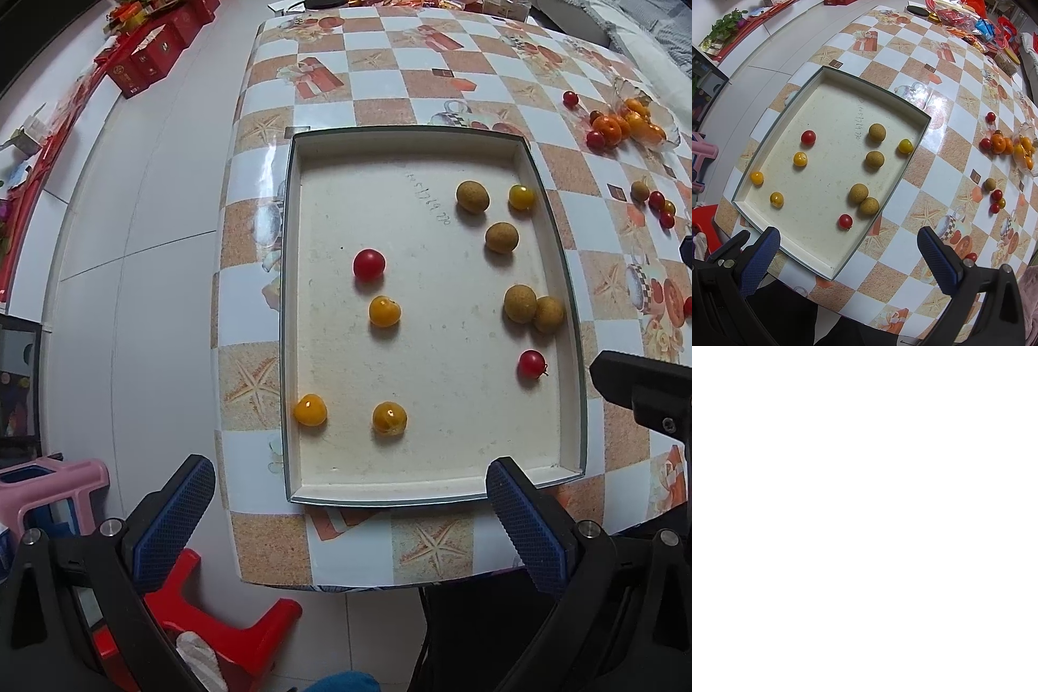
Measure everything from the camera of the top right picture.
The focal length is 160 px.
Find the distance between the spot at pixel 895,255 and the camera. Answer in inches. Approximately 9.3in.
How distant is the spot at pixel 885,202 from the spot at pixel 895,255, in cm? Approximately 9.9cm.
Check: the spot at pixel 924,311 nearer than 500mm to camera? Yes.
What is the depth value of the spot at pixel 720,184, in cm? Approximately 79.3cm.
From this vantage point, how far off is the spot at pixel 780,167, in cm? Approximately 24.8cm.
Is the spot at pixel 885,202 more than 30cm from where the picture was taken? No.
